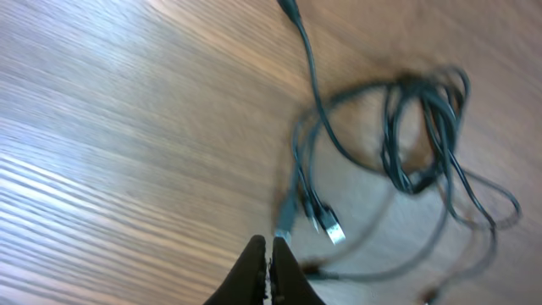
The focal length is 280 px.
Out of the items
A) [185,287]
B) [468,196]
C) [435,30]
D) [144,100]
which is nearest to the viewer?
[144,100]

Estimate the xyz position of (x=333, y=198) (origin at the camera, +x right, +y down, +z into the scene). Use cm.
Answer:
(5.1, 3.8, 22.9)

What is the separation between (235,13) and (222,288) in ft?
0.548

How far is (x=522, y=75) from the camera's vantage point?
23.0cm

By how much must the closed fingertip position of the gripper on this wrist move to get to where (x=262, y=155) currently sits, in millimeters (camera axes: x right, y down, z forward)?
(-5, -32, 111)

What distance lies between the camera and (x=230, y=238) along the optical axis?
0.726 feet

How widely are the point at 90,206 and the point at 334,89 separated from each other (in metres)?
0.195

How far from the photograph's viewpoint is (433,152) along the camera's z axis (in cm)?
23.4

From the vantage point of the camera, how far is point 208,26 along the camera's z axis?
0.176 m

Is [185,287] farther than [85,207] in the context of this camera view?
Yes

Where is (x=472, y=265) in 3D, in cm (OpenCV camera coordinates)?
(20.9, 11.7, 28.3)

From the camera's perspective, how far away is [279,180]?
8.45 inches

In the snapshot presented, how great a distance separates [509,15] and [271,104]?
20.0 cm

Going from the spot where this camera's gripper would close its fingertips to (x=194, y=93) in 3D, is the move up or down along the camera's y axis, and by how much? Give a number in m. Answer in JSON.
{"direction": "up", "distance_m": 0.074}

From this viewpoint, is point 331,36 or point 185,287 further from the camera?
point 185,287

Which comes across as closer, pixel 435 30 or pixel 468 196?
pixel 435 30

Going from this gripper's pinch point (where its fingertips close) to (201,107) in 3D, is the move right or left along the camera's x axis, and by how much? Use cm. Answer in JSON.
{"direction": "left", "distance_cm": 4.7}

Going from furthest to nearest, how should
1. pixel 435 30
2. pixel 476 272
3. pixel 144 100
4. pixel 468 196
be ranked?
pixel 476 272
pixel 468 196
pixel 435 30
pixel 144 100

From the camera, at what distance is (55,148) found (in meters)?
0.178

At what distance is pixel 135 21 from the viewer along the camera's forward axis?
16.7 cm

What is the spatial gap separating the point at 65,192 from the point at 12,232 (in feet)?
0.153

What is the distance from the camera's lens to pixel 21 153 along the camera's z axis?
176 mm

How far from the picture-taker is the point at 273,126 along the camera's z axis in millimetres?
202

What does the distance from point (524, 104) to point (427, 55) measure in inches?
4.39

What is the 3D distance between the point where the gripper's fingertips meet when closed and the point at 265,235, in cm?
13.6

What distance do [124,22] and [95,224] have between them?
14.0 centimetres

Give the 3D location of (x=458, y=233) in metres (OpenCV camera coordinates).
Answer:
(0.183, 0.078, 0.266)
